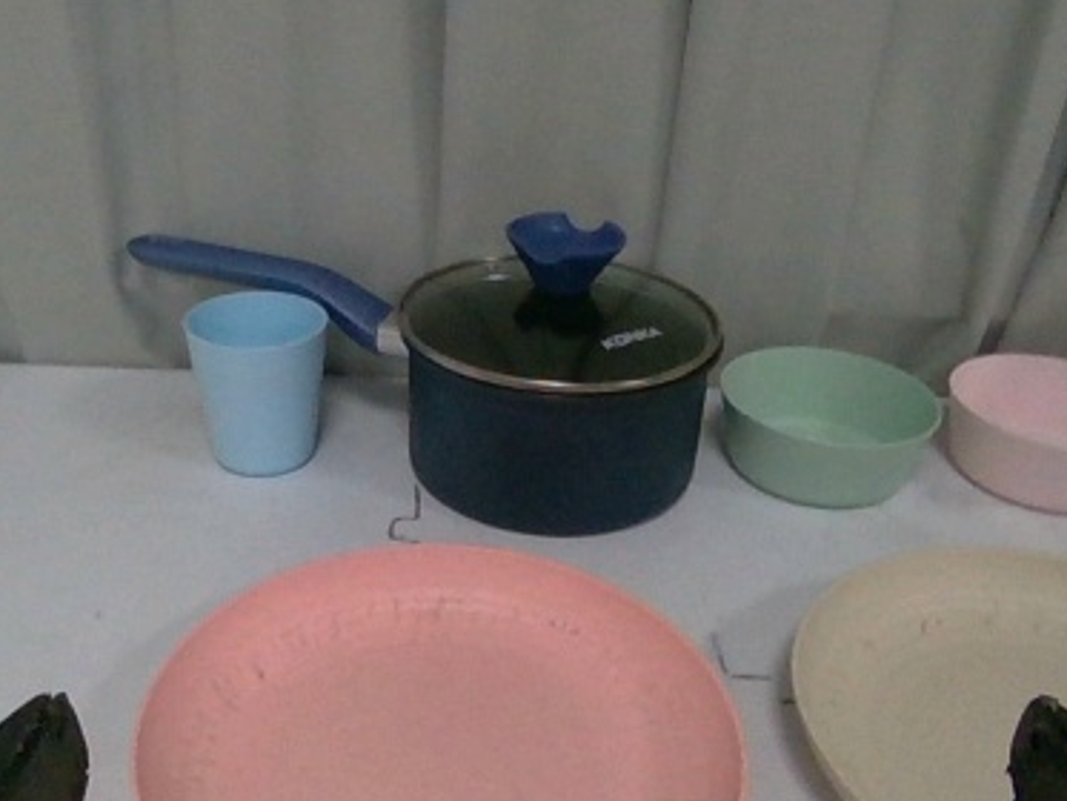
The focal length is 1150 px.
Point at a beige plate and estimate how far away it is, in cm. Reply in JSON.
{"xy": [925, 650], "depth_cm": 50.3}
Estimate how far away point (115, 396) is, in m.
0.707
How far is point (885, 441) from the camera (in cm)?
64.8
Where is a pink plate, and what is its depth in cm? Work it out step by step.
Location: (441, 770)
Edge pixels: (135, 775), (745, 775)
Size in pixels = 745 - 135 = 610 px
True size ≈ 21.7 cm
Depth = focal length * true size / size in pixels = 1150 * 21.7 / 610 = 40.9 cm
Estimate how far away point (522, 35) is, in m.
0.589
